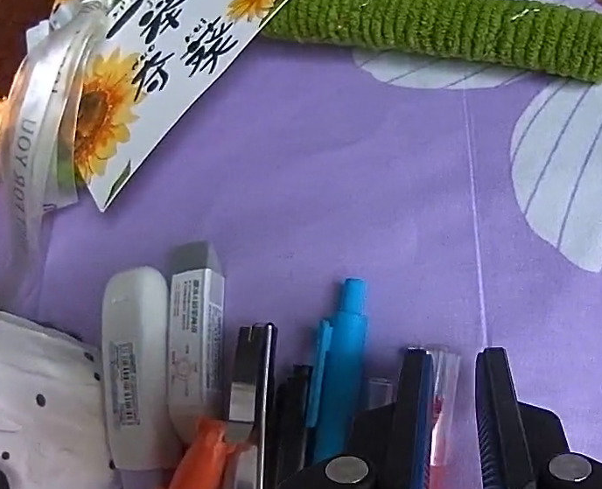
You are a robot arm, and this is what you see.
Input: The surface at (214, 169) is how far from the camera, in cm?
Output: 20.1 centimeters
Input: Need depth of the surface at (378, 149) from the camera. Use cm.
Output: 17.0 centimeters
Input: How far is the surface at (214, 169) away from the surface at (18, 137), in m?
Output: 0.087 meters
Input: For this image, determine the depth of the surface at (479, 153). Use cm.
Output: 15.3 centimeters
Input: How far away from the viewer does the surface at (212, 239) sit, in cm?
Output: 19.0 centimeters
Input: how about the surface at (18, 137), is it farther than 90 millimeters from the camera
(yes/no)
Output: Yes
